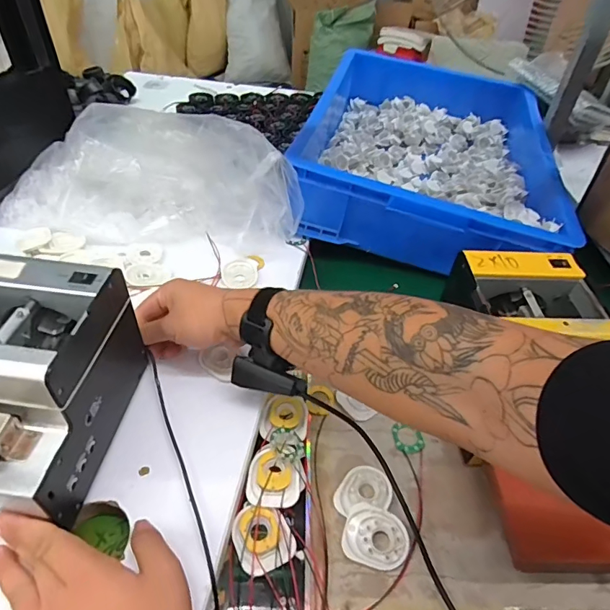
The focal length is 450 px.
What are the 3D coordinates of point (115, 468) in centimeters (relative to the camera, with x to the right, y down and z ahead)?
(-17.5, 15.0, 41.1)

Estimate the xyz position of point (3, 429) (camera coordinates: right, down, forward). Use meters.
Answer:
(-0.220, 0.091, 0.326)

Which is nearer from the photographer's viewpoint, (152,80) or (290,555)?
(290,555)

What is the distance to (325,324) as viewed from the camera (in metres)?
0.357

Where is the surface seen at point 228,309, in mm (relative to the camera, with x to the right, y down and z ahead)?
(-74, 5, 430)

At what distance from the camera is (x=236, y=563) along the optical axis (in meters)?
0.380

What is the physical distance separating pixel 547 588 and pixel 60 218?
2.317ft

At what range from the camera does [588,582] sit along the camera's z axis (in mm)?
388

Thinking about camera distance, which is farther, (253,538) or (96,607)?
(253,538)

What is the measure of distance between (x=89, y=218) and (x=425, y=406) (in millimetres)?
554

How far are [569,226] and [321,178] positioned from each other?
1.133 feet

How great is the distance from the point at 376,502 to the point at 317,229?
39.9cm

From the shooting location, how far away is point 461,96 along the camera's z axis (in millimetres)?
996

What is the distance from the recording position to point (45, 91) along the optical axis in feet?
2.392

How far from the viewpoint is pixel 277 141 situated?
0.823 m

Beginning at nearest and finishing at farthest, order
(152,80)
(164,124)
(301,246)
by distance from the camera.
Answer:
(164,124) < (301,246) < (152,80)

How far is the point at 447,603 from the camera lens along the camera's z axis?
1.215 ft

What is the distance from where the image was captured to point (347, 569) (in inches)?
15.29

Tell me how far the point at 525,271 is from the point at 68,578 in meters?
0.479

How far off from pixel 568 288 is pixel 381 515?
0.308 m

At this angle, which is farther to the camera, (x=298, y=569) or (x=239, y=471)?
(x=239, y=471)

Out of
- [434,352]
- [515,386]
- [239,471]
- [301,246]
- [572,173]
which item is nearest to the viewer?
[515,386]

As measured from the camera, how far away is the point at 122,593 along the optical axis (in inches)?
11.88
